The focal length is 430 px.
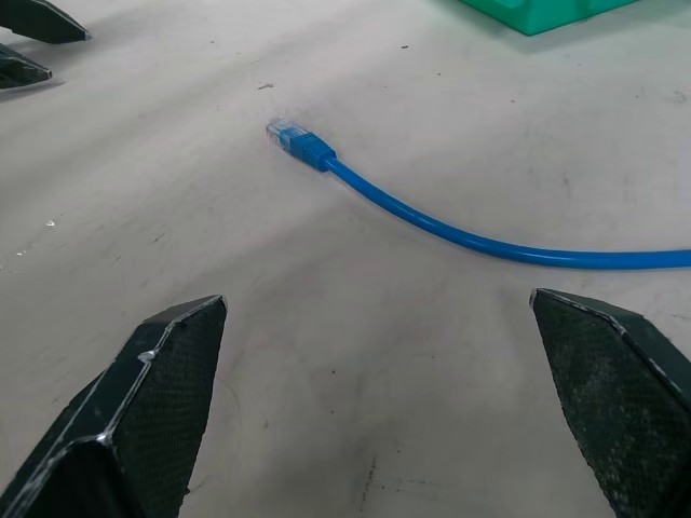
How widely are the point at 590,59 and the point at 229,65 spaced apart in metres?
0.184

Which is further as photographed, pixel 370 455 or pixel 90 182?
pixel 90 182

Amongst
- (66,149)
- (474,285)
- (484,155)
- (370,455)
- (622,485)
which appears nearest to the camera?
(622,485)

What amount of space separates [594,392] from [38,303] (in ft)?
0.532

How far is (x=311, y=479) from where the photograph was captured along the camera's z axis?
95mm

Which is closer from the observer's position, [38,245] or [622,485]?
[622,485]

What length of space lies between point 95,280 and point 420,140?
0.131 meters

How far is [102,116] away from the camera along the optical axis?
22.2 cm

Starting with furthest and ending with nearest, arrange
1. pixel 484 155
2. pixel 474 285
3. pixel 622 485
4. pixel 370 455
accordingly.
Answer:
pixel 484 155, pixel 474 285, pixel 370 455, pixel 622 485

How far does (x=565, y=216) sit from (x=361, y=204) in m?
0.066

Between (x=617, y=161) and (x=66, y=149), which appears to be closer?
(x=617, y=161)

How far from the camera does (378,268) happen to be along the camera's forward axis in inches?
5.14

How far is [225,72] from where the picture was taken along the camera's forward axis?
235mm

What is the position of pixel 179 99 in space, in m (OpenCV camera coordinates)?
(-0.084, -0.083, 0.222)

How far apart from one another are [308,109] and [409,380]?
138mm

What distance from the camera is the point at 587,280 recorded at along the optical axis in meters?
0.117

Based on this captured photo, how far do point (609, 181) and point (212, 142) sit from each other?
0.158m

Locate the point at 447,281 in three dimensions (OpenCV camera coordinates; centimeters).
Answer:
(3.1, 0.7, 12.4)

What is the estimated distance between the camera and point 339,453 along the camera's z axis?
9.8 cm

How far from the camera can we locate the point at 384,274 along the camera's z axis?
129 millimetres

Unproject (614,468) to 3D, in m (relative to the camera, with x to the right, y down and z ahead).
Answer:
(0.046, 0.035, 0.070)

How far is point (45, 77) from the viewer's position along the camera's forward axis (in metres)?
0.255

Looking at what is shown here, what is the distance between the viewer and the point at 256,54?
24.5cm
